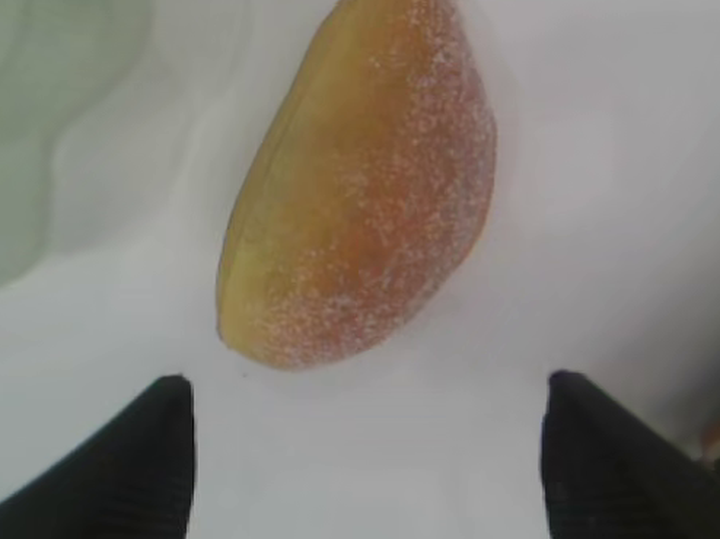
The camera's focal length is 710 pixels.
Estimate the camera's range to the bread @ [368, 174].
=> The camera is 0.173 m from the bread @ [368, 174].
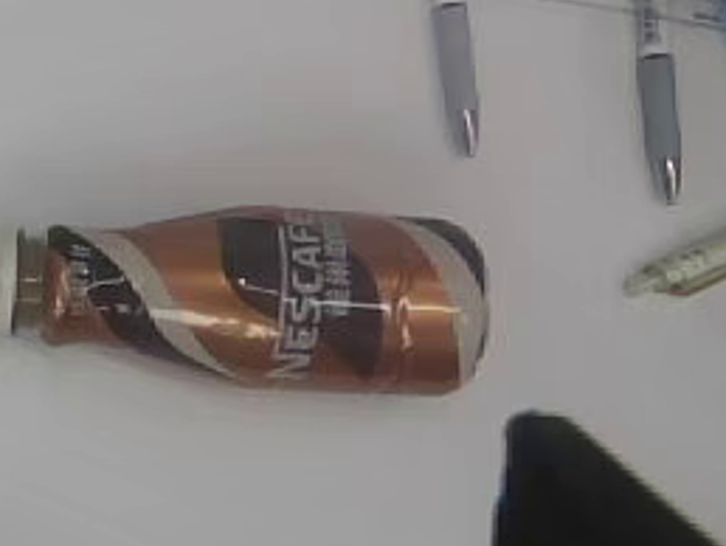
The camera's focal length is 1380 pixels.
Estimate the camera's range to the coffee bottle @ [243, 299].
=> The camera is 0.414 m from the coffee bottle @ [243, 299].
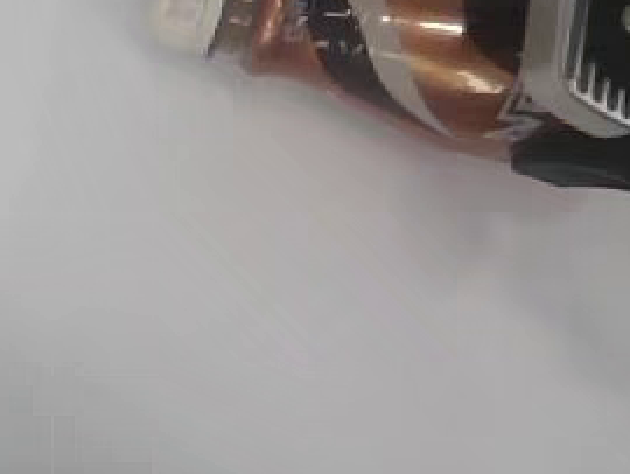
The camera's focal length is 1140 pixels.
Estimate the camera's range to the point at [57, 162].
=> The camera is 0.332 m from the point at [57, 162].
